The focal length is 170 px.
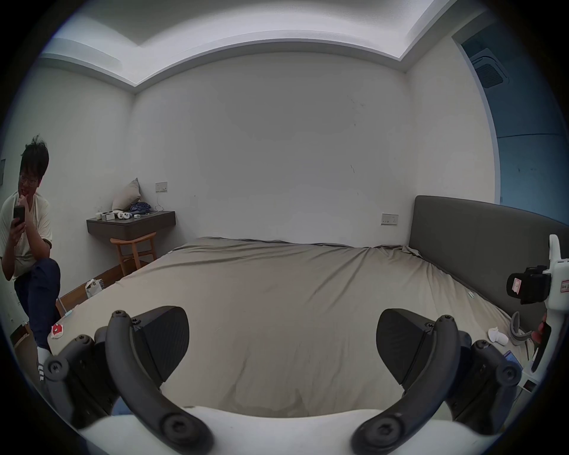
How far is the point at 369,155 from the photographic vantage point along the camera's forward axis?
3.969 feet

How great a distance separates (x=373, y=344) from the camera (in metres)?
0.395

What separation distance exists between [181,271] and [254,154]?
3.337ft

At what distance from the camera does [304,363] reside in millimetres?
355

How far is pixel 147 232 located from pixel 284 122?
4.721 ft

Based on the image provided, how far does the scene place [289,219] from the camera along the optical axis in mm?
1371

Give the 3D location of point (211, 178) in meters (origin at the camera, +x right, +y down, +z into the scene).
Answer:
(-0.640, -0.437, 1.342)

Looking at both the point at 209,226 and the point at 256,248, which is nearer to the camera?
the point at 256,248

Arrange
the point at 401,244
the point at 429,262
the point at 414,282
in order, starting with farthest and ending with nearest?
the point at 401,244, the point at 429,262, the point at 414,282

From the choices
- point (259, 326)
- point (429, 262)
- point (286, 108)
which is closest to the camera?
point (259, 326)

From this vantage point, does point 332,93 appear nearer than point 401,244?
Yes

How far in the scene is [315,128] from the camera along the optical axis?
1.198 meters

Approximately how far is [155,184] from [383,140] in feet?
7.333

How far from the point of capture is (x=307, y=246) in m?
1.347

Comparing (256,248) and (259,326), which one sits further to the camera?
(256,248)

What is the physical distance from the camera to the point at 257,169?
51.27 inches

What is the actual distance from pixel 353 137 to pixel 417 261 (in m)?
1.109

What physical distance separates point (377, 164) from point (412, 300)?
3.592ft

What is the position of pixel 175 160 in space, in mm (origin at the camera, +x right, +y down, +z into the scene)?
(-1051, -649, 1325)

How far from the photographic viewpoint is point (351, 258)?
1.097 meters

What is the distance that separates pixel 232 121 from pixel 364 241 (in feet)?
5.088

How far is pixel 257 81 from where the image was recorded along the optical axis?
111.8cm

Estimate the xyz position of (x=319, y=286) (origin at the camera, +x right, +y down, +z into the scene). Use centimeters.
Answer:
(16.3, 27.7, 76.6)
